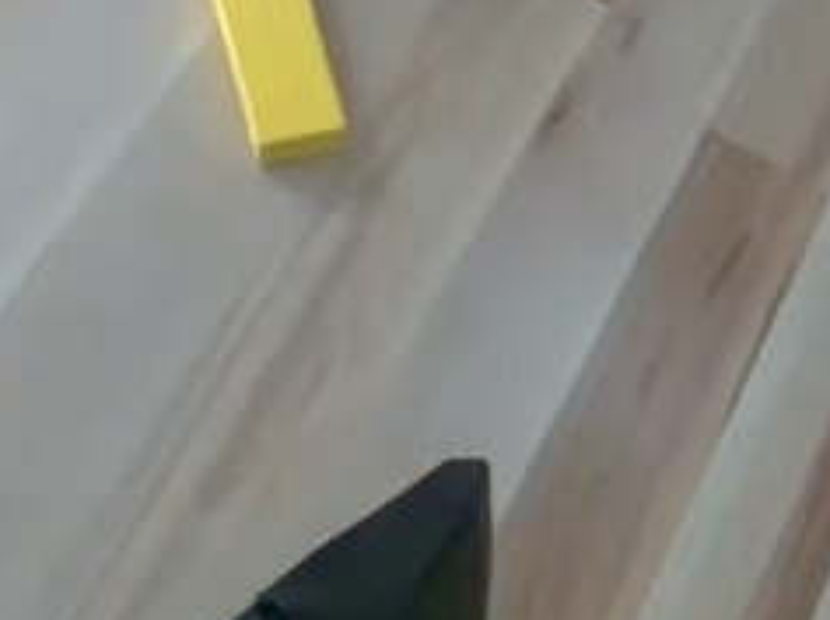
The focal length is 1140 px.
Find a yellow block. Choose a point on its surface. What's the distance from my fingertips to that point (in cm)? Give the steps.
Where the fingertips would meet: pixel (694, 521), depth ≈ 11.0 cm
Yellow block: pixel (274, 47), depth ≈ 30.5 cm
Forward = object depth - fingertip depth = 30.5 - 11.0 = 19.5 cm
Right of the fingertips ≈ -9.5 cm
Down from the fingertips ≈ -9.3 cm
Total distance = √(forward² + right² + down²) = √(19.5² + (-9.5)² + (-9.3)²) = 23.6 cm
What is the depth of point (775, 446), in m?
0.323
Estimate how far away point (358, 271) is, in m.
0.307
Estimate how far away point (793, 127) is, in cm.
35.6
